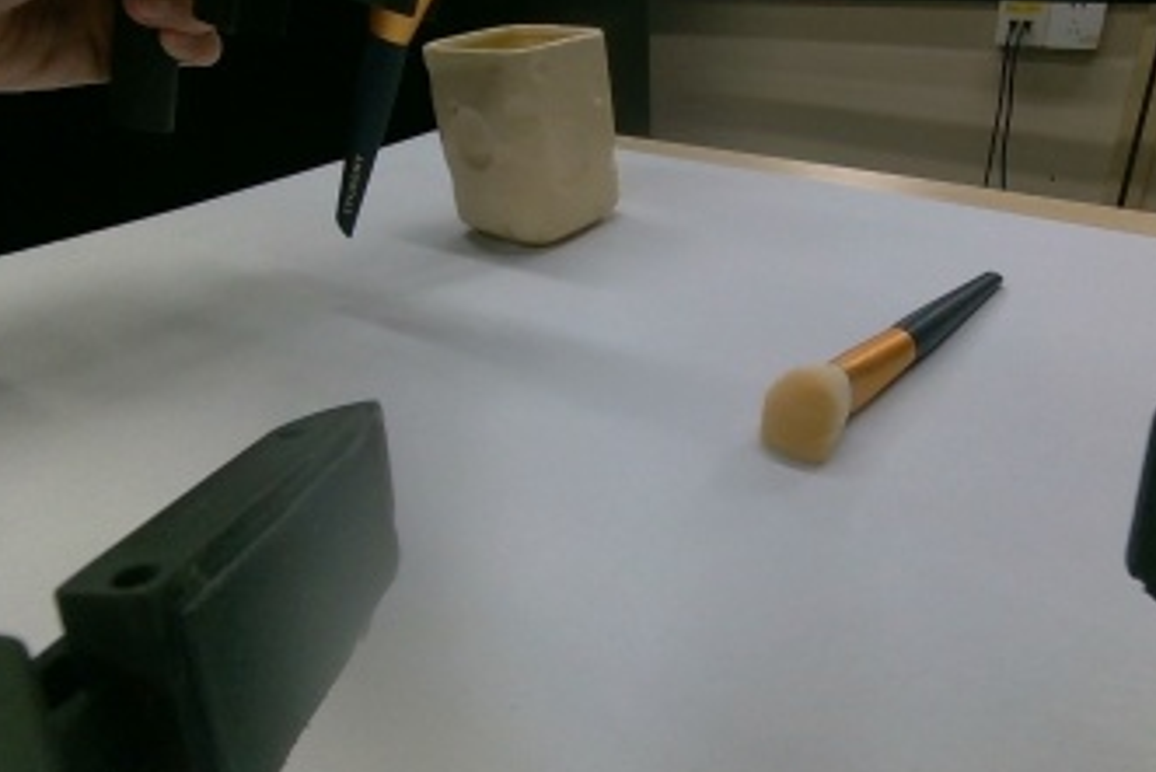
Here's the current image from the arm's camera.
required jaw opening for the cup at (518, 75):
9.7 centimeters
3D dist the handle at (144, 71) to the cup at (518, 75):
16.0 centimeters
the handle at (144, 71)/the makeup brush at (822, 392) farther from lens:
the handle
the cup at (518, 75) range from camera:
38.7 centimeters
